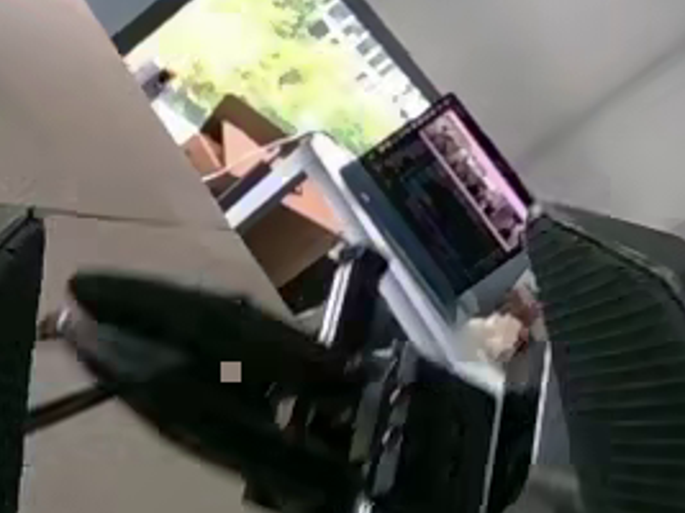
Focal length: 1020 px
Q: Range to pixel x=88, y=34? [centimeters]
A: 70.1 cm
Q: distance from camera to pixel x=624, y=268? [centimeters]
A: 8.9 cm
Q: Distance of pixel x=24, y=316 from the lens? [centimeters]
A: 9.0 cm
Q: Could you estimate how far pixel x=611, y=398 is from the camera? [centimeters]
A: 9.1 cm
